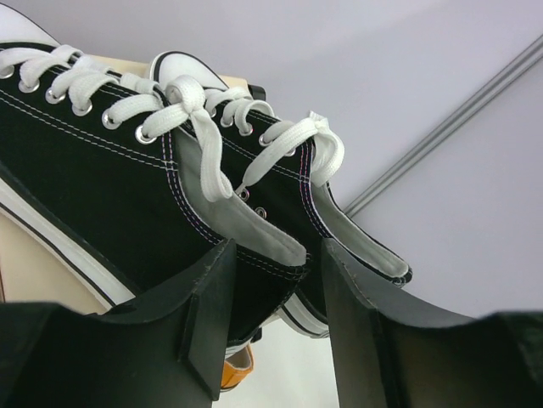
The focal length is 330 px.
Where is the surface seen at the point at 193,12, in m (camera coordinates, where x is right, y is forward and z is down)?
(-0.093, 0.373, -0.218)

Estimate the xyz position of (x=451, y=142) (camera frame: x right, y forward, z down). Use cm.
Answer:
(44.1, 82.6, -15.6)

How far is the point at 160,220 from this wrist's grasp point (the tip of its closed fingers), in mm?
54

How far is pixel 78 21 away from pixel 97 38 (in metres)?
0.02

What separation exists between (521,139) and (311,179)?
0.74 meters

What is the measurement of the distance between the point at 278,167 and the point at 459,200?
2.504 ft

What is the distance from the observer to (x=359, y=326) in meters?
0.08

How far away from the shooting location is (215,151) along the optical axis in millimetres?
150

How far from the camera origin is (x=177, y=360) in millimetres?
70

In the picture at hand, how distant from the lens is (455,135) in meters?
0.82

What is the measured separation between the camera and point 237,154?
213 millimetres

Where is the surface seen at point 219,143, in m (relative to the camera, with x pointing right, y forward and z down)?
(-0.026, 0.152, -0.028)

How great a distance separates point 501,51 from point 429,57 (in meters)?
0.19

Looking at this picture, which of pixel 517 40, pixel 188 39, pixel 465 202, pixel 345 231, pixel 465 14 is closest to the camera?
pixel 345 231

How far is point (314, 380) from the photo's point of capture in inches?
26.74

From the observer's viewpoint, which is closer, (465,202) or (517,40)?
(517,40)

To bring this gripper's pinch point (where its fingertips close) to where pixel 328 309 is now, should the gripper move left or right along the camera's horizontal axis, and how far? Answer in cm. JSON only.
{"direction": "right", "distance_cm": 2.0}

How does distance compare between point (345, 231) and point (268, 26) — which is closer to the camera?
point (345, 231)

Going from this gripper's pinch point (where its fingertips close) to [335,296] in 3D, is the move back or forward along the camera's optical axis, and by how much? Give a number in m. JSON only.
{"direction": "back", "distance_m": 0.034}

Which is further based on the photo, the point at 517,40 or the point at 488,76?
the point at 488,76

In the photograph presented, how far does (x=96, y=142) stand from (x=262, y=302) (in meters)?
0.10

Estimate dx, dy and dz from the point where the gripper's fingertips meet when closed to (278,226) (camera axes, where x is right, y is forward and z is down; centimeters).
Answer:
(0.1, 5.0, -0.6)

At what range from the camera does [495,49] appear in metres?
0.65

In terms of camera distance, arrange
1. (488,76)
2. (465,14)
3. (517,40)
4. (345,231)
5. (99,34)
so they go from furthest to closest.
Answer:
(488,76), (517,40), (465,14), (99,34), (345,231)

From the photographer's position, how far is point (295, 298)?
0.634 feet

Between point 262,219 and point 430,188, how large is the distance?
0.83 meters

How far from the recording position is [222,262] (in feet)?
0.39
